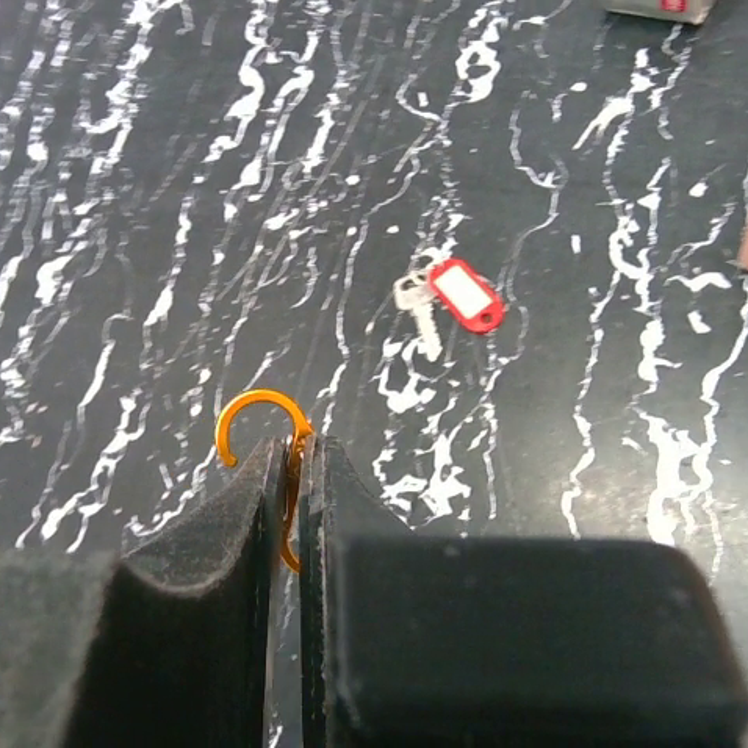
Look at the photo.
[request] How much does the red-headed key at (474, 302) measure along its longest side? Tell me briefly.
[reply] Approximately 47 mm.
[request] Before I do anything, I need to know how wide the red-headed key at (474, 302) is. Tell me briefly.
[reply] 22 mm or so.
